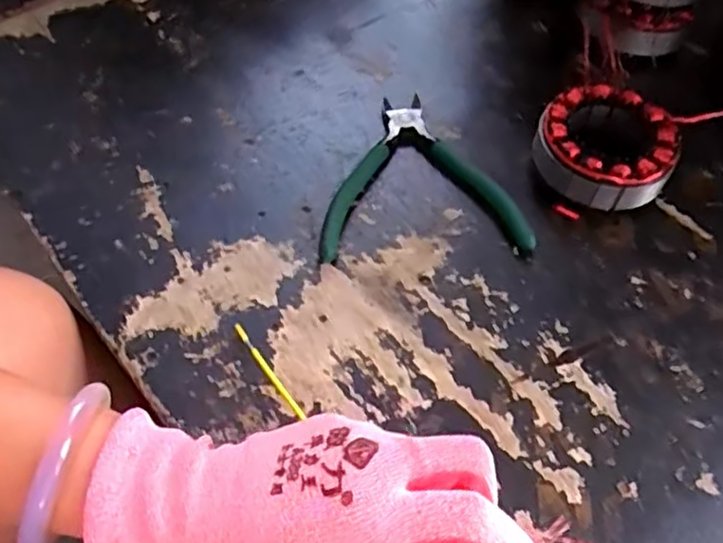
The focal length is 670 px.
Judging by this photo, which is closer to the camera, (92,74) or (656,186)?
(656,186)

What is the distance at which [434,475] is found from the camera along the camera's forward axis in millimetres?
244

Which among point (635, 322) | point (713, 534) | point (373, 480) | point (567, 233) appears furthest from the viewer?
point (567, 233)

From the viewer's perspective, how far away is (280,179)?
447mm

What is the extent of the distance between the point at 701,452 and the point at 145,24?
48.6 centimetres

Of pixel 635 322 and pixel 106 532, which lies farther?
pixel 635 322

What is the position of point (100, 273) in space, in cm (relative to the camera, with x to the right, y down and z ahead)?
(-15.8, 0.1, 40.3)

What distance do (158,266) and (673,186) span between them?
0.333 meters

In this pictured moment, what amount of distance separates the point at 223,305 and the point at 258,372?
0.167 feet

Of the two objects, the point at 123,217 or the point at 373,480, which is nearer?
the point at 373,480

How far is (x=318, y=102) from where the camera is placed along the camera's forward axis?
0.485m

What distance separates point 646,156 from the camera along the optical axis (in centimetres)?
41.7

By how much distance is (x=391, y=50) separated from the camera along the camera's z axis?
1.709 feet

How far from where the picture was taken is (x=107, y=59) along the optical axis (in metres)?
0.495

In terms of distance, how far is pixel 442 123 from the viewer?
0.483m

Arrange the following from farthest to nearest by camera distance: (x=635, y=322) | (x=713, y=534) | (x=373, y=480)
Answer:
(x=635, y=322) → (x=713, y=534) → (x=373, y=480)

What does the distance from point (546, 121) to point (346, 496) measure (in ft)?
0.961

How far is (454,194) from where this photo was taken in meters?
0.444

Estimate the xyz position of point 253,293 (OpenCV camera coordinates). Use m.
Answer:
(-0.064, 0.013, 0.394)

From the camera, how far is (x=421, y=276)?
403 millimetres

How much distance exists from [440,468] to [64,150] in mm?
355

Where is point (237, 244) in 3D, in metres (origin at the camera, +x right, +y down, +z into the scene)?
(-0.077, -0.017, 0.414)

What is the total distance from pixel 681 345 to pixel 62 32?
488 mm
